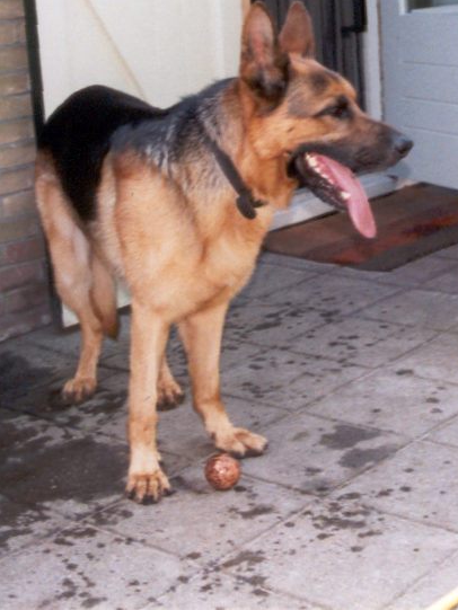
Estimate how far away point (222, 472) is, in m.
3.229
